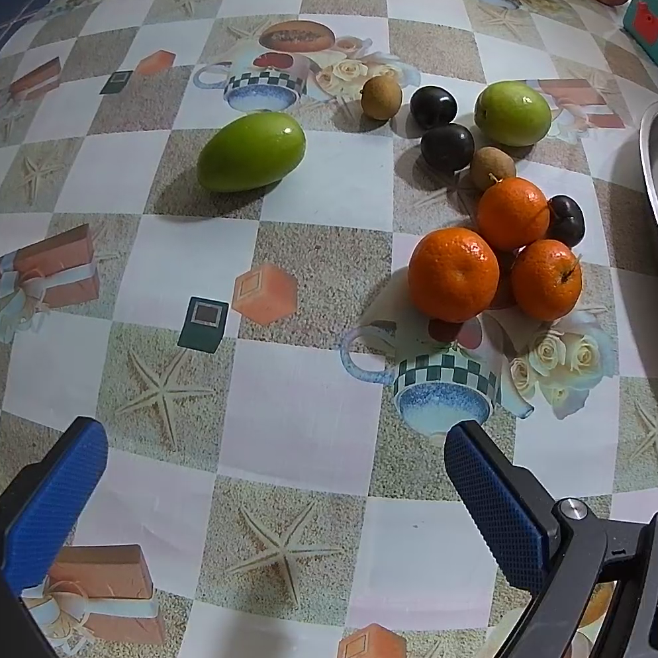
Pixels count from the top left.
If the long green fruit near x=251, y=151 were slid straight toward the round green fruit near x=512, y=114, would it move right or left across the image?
right
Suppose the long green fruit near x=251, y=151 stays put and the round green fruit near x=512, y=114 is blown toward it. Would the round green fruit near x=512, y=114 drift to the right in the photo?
no
